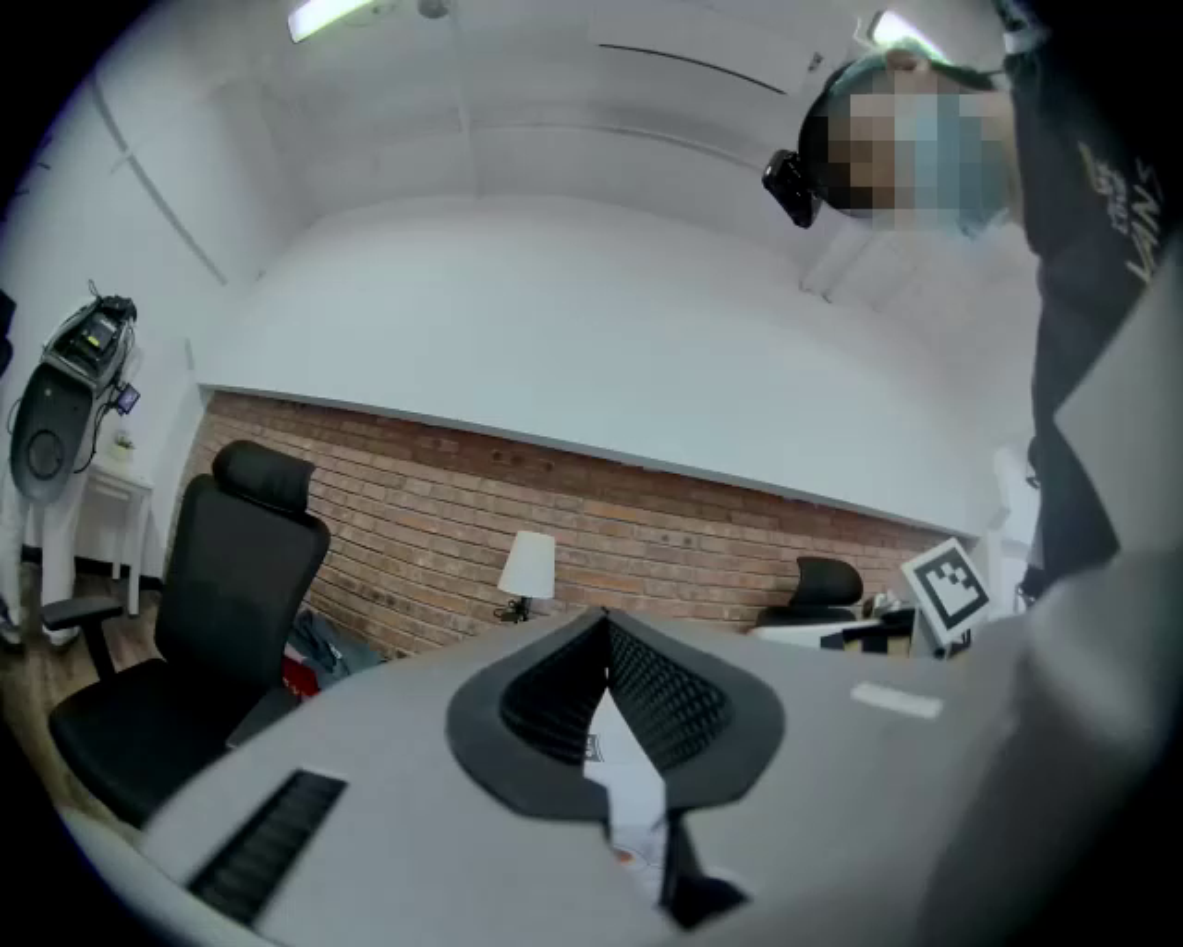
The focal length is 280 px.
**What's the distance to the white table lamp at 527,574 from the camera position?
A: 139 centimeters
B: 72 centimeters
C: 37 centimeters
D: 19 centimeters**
B

